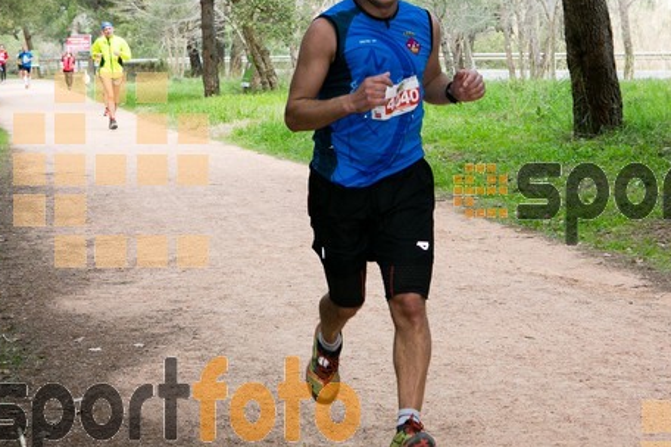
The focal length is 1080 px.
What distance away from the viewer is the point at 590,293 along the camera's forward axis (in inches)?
306

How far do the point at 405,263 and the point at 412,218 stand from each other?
0.65 feet

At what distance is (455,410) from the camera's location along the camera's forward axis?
529 centimetres

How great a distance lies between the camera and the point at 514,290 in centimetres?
790

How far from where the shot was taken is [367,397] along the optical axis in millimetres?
5567

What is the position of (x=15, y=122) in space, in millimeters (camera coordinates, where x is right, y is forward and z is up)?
(-8197, 28059, 2588)

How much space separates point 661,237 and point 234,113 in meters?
16.5

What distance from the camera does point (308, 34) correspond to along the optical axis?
4.45 meters

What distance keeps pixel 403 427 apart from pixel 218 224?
6869mm

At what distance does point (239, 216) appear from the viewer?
38.2 feet

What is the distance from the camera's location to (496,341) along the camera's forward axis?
652 centimetres

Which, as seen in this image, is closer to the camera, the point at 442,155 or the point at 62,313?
the point at 62,313

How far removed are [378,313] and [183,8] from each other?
135 feet

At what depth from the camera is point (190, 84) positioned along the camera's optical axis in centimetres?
4695

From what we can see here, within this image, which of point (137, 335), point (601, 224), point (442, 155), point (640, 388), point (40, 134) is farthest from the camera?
point (40, 134)

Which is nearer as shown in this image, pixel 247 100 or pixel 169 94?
pixel 247 100

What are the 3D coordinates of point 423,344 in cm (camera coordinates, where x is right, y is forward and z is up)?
(38, 467, -52)

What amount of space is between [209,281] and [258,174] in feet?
22.4

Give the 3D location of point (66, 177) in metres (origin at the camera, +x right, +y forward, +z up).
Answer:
(-3.79, 15.43, 0.66)

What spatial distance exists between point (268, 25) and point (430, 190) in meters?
26.7

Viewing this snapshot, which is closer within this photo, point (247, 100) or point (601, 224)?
point (601, 224)

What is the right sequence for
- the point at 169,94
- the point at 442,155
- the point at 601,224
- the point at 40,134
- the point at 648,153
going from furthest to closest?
1. the point at 169,94
2. the point at 40,134
3. the point at 442,155
4. the point at 648,153
5. the point at 601,224

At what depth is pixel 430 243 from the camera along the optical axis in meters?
4.70
